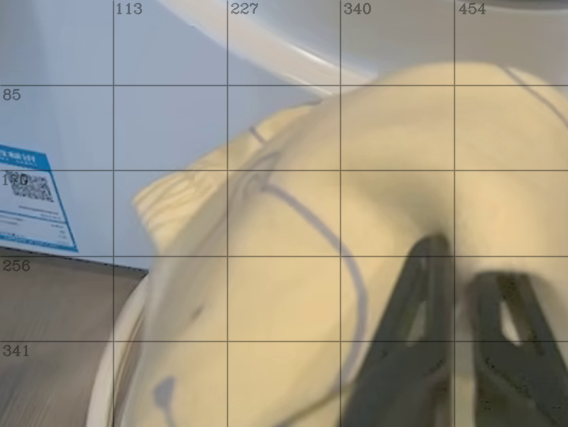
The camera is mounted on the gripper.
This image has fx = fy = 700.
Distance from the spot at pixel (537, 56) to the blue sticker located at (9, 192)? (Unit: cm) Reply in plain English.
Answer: Straight-line distance, the blue sticker located at (9, 192) to the spot at pixel (537, 56): 36.2cm.
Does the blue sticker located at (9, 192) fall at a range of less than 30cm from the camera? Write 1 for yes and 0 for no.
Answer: 0
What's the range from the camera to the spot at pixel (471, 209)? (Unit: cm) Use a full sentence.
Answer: The spot at pixel (471, 209) lies at roughly 9.0cm from the camera.
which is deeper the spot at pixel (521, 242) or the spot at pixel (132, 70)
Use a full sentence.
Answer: In this photo, of the spot at pixel (521, 242) and the spot at pixel (132, 70), the more distant one is the spot at pixel (132, 70).
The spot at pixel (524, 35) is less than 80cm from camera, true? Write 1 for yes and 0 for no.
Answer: 1
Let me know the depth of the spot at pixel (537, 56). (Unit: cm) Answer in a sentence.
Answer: The camera's distance to the spot at pixel (537, 56) comes out to 34.7cm.
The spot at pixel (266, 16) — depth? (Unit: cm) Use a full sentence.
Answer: From the lens, the spot at pixel (266, 16) is about 36.9cm away.
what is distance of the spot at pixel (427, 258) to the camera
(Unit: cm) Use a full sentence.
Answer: Seen from the camera, the spot at pixel (427, 258) lies at a depth of 9.1cm.
